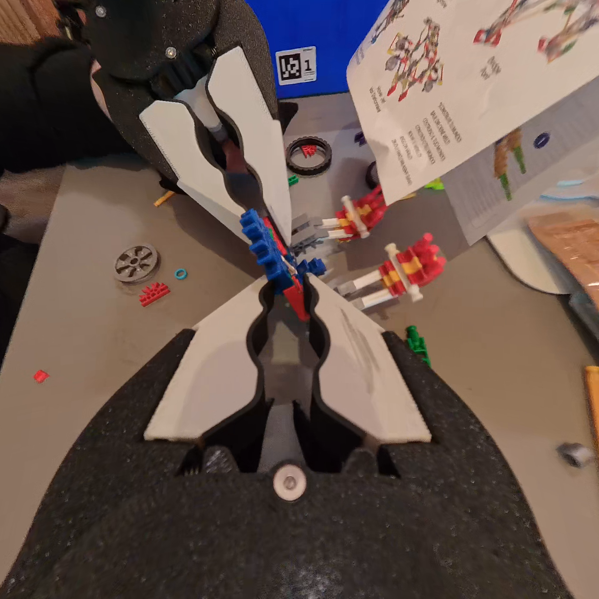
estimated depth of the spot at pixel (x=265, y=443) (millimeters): 161
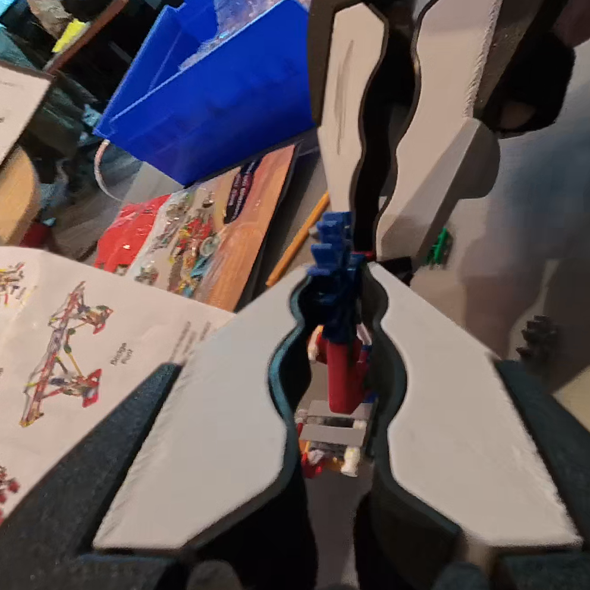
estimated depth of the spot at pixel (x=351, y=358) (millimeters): 143
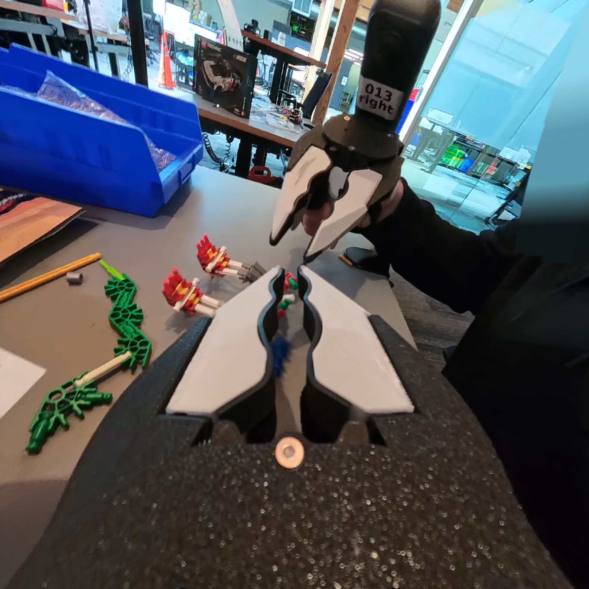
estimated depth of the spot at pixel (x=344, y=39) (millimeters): 2714
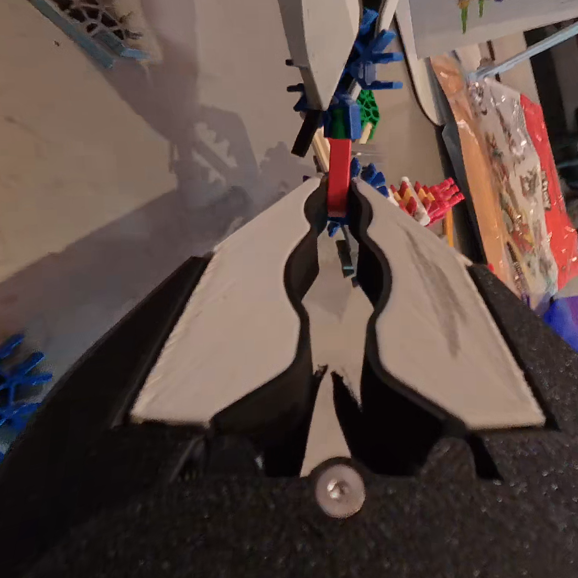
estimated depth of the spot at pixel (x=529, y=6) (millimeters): 215
